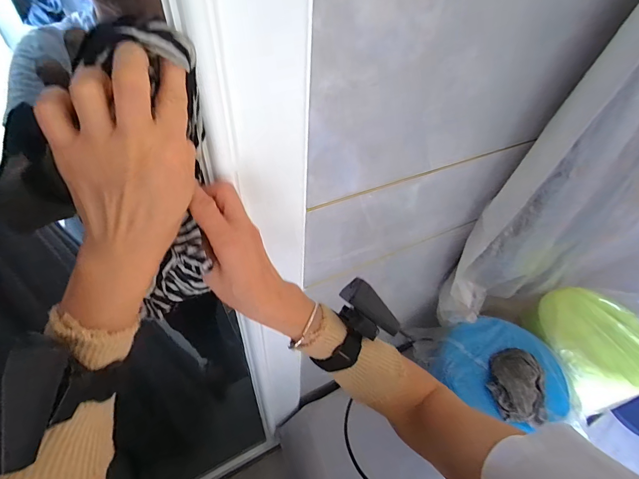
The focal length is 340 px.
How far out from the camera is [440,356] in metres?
0.92

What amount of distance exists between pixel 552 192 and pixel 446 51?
0.27 meters

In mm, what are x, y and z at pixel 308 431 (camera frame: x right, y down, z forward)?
(-31, 548, 975)

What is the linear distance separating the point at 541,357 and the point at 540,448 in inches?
28.93

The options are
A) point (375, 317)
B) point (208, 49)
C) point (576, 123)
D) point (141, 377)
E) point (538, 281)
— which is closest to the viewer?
point (208, 49)

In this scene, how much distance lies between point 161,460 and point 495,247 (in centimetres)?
133.5

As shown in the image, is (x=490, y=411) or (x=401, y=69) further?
(x=490, y=411)

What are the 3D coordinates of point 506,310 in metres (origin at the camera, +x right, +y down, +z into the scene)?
(0.657, 0.249, 1.199)

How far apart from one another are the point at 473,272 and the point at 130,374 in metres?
1.22

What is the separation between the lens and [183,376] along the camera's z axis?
4.528 feet

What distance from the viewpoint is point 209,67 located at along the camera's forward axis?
0.848 ft

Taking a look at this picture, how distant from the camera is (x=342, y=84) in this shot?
0.37 meters

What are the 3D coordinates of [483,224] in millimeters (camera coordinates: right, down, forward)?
(316, -29, 658)

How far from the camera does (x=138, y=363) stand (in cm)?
127.4

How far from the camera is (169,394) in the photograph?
52.37 inches

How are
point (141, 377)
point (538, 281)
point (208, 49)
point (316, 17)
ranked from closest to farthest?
point (208, 49)
point (316, 17)
point (538, 281)
point (141, 377)

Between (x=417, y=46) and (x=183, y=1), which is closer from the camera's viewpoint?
(x=183, y=1)

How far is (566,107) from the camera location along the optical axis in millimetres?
487

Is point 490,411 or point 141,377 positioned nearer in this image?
point 490,411

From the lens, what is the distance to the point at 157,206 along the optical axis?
9.52 inches

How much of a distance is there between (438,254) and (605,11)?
514mm

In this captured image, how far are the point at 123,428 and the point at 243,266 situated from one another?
1253 millimetres

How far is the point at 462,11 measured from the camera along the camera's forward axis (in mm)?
379
